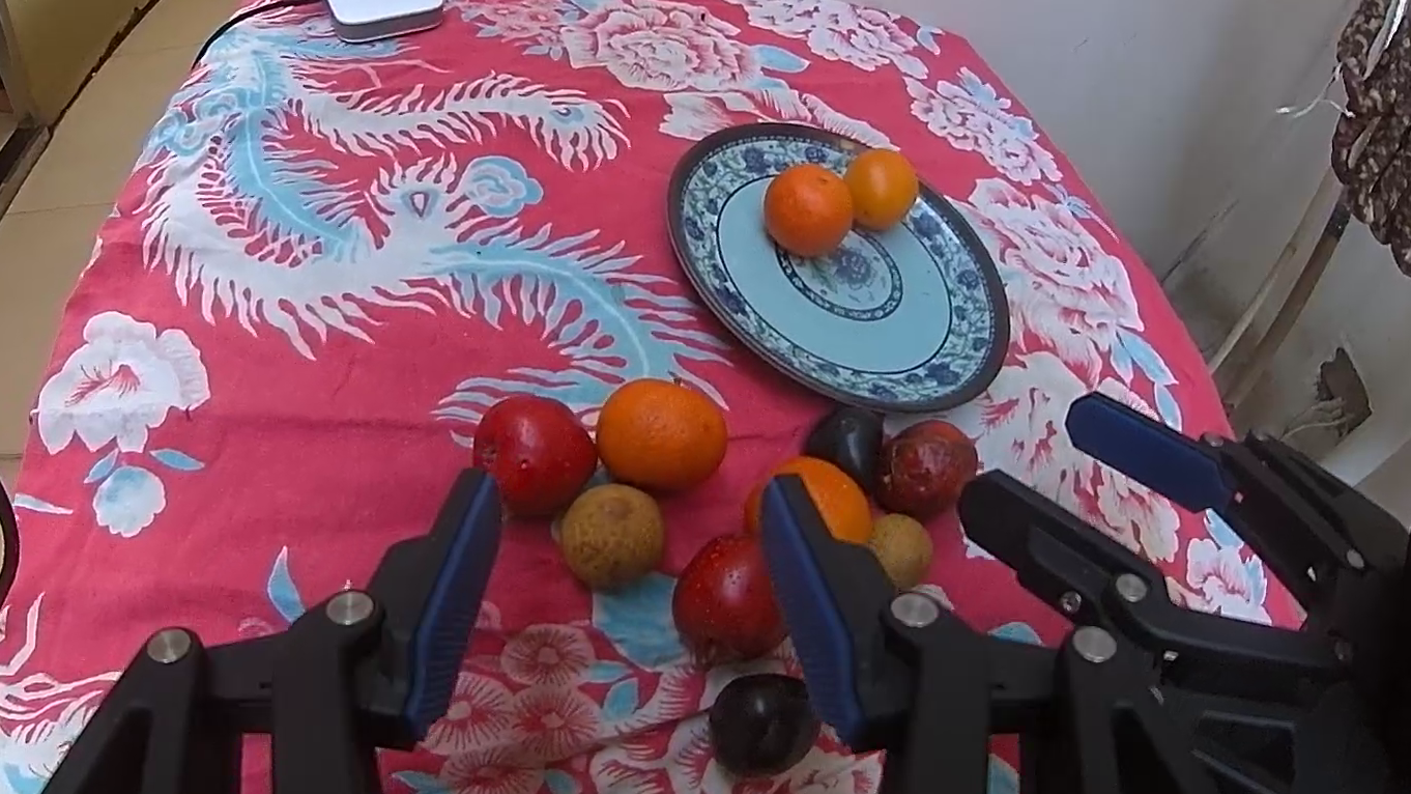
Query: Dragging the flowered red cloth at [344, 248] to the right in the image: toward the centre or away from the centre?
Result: toward the centre
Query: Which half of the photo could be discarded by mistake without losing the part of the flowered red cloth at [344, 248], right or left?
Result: right
